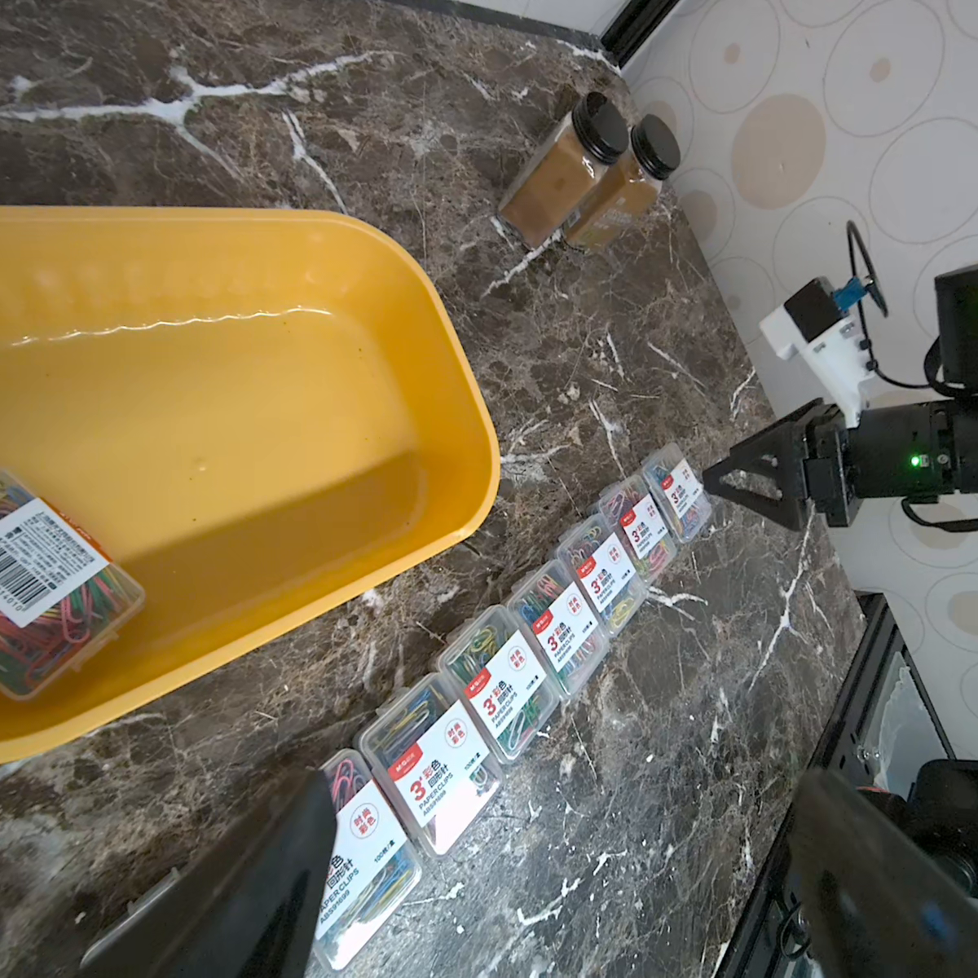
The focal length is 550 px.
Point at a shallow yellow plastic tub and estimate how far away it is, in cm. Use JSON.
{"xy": [211, 375], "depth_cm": 27.0}
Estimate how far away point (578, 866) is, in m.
0.339
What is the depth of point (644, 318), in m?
0.533
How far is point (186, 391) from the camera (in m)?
0.262
